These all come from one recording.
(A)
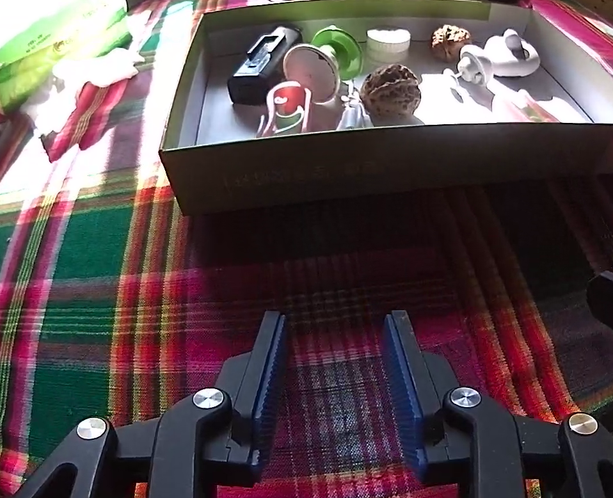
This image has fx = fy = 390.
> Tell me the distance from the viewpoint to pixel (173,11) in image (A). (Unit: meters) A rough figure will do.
0.31 m
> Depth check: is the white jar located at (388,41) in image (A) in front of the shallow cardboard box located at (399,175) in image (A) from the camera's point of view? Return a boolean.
false
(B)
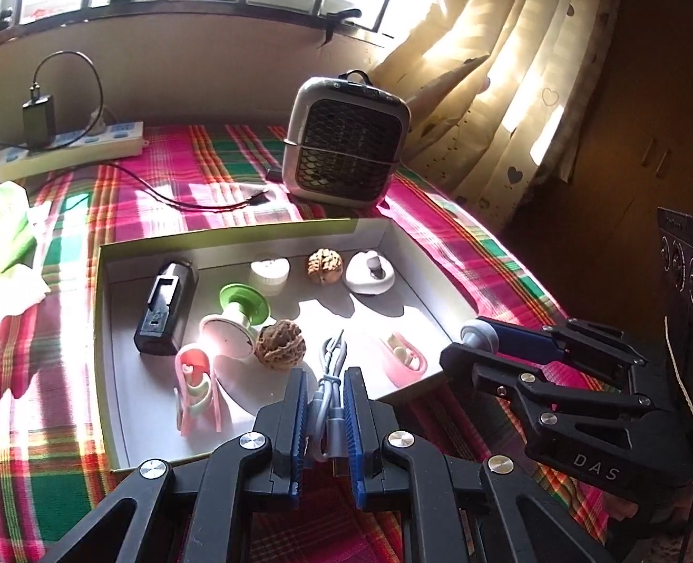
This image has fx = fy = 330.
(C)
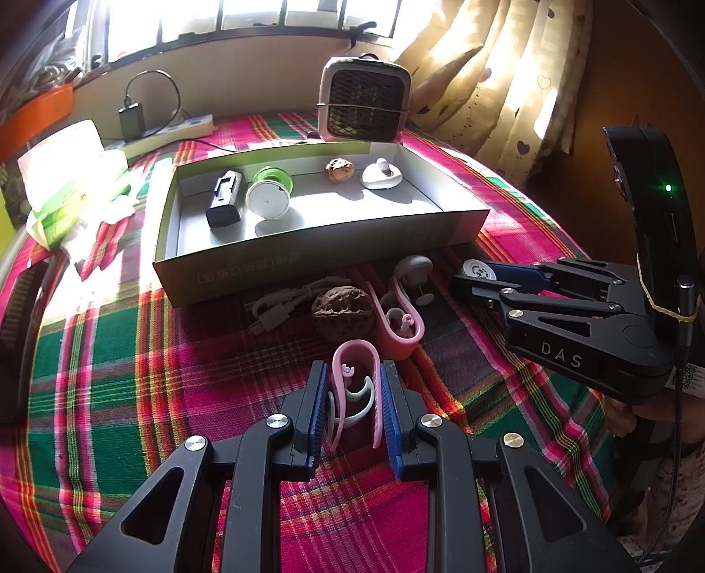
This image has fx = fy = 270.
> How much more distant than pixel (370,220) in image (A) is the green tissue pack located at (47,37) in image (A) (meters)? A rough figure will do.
0.08 m
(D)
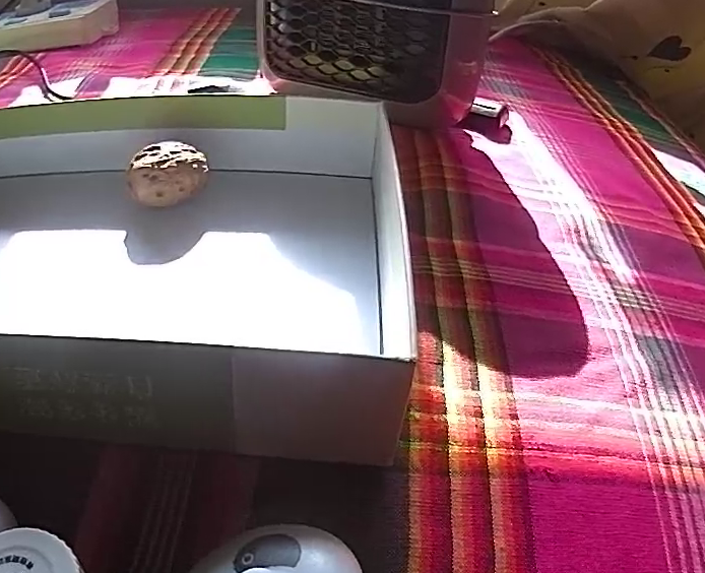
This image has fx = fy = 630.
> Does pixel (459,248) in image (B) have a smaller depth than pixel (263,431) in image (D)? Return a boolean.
false
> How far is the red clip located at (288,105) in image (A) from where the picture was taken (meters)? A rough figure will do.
0.18 m
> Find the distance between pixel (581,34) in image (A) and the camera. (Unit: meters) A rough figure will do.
0.28 m
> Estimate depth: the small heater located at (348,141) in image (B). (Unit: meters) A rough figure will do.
0.30 m
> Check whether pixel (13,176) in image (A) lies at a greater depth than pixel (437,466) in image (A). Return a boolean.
true
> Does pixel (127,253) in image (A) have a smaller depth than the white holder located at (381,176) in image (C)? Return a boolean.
true
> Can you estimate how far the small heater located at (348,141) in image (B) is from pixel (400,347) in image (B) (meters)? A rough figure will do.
0.20 m
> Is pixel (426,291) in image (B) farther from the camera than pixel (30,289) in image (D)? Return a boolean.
true
